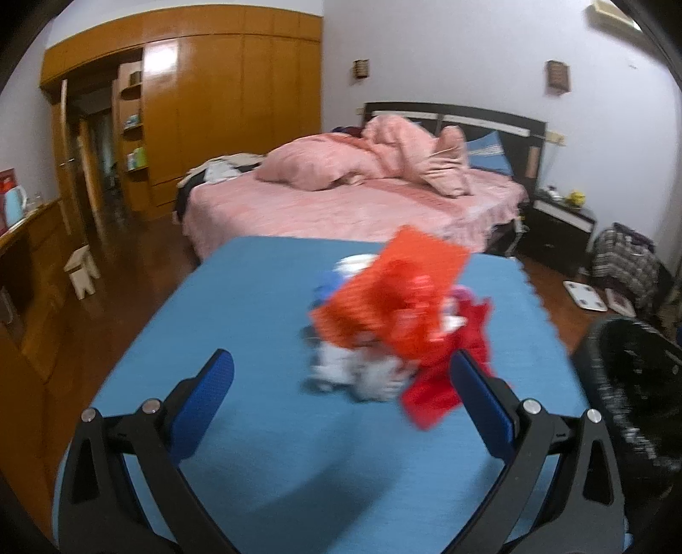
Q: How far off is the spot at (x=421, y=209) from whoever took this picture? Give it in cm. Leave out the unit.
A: 87.5
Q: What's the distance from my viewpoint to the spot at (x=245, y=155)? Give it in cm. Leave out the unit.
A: 164.8
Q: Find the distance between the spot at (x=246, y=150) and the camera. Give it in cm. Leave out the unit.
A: 276.9
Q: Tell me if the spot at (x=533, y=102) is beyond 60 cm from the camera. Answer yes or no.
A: yes
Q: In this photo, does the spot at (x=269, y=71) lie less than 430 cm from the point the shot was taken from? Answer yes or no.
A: yes
